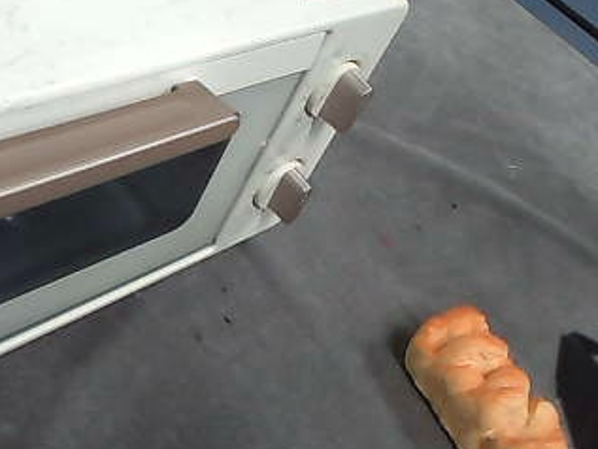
Input: distance camera the bread at 485,393
Output: About 50.4 cm.
Input: Say which is nearer to the lens: the surface at 465,282 or the surface at 355,23.
Output: The surface at 355,23.
Input: What's the depth to the surface at 372,229?
Output: About 63.5 cm.
Input: From where this photo was taken, how far away is the surface at 382,306?
Output: About 58.5 cm.
